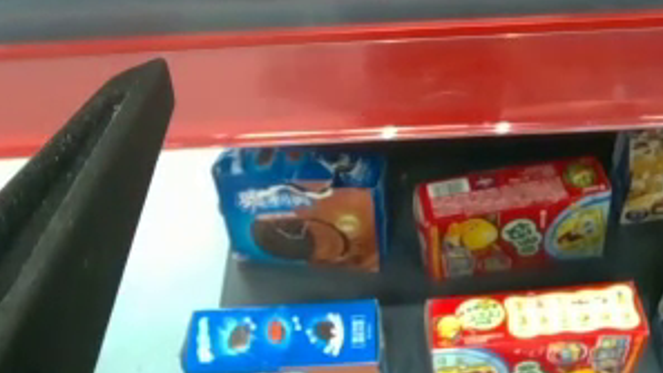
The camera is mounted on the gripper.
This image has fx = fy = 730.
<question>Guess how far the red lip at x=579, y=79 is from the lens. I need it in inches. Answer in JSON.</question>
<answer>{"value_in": 8.3}</answer>
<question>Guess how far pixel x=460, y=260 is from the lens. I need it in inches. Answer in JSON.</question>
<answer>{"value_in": 20.1}</answer>
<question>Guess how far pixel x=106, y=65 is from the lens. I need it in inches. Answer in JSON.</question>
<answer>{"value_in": 9.0}</answer>
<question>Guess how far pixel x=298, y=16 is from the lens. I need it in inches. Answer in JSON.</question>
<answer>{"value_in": 8.6}</answer>
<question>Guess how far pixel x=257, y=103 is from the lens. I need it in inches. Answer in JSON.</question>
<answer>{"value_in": 8.9}</answer>
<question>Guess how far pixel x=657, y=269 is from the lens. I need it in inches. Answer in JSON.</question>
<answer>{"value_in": 19.6}</answer>
